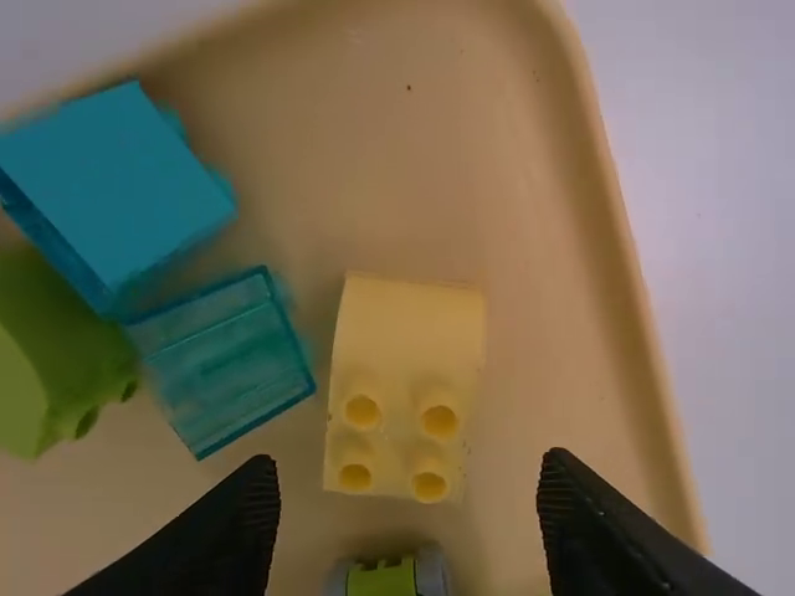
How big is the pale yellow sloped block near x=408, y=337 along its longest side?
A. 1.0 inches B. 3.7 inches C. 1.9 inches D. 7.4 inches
C
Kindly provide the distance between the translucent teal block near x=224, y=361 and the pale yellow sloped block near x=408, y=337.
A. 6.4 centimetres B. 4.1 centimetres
B
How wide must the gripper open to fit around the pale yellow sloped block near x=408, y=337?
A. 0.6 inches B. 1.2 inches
B
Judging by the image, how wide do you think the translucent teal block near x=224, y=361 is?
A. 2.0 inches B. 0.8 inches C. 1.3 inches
C
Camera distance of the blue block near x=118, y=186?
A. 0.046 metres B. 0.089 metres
B
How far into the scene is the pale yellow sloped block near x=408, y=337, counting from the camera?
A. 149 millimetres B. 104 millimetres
B
